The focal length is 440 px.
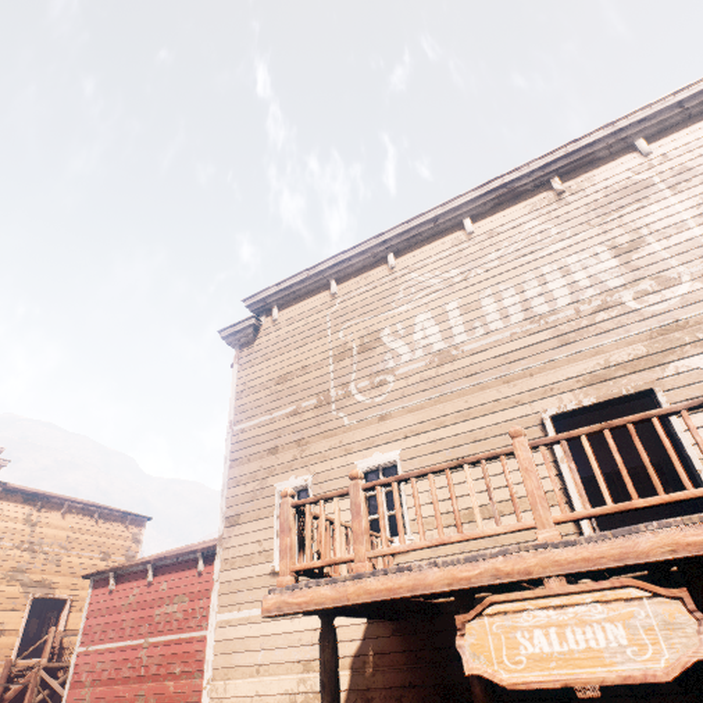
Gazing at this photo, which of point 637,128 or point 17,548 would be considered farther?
point 17,548

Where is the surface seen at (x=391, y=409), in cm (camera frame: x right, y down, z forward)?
(81, 116, 912)

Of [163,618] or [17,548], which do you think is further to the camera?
[17,548]

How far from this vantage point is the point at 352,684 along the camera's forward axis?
23.5 feet

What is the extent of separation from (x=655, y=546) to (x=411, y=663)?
16.1 ft

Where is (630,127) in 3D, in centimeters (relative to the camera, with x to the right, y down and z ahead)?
(577, -466, 908)

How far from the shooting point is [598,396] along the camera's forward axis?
7.15 metres

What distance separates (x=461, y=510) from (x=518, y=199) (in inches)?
270

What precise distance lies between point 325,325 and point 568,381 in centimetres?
578

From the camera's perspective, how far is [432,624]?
699 cm

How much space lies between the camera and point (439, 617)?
6991 millimetres

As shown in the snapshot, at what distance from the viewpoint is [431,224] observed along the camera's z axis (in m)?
10.7

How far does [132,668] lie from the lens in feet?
42.6

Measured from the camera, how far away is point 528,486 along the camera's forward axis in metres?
4.24

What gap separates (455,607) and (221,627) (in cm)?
474

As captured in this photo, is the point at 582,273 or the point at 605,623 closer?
the point at 605,623

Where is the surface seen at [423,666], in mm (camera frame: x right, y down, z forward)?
(1075, 4711, 6814)

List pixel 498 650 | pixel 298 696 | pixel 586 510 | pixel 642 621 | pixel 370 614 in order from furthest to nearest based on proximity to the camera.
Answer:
1. pixel 298 696
2. pixel 370 614
3. pixel 586 510
4. pixel 498 650
5. pixel 642 621

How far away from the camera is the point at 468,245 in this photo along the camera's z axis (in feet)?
33.0

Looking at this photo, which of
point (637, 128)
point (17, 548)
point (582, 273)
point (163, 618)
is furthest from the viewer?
point (17, 548)

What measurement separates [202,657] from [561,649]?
1171 centimetres

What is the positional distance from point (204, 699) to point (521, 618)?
7370 mm

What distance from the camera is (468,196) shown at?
407 inches
